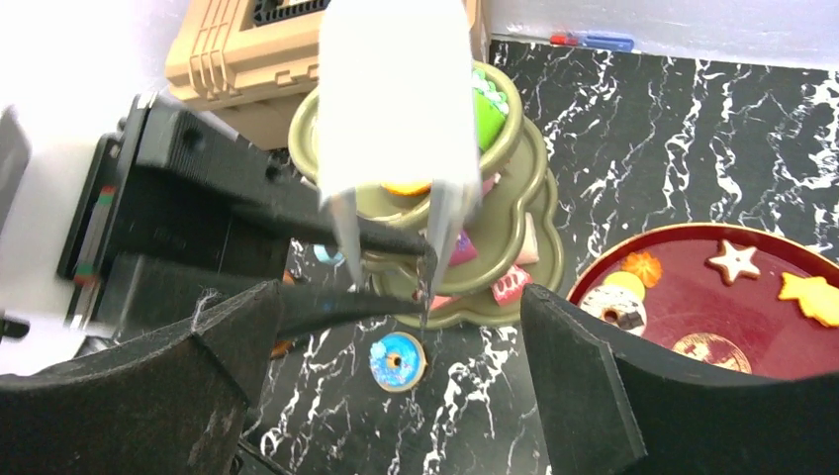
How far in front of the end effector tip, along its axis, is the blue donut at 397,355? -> 5.9 inches.
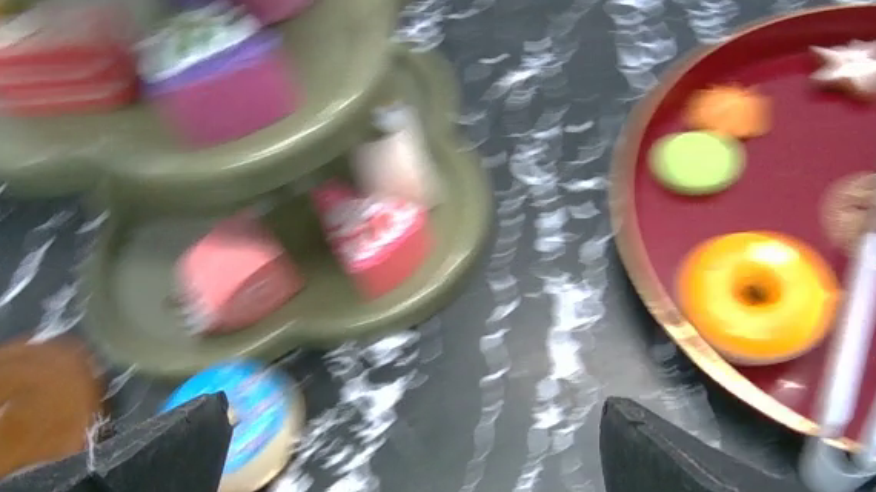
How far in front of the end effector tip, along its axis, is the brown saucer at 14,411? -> 4.9 inches.
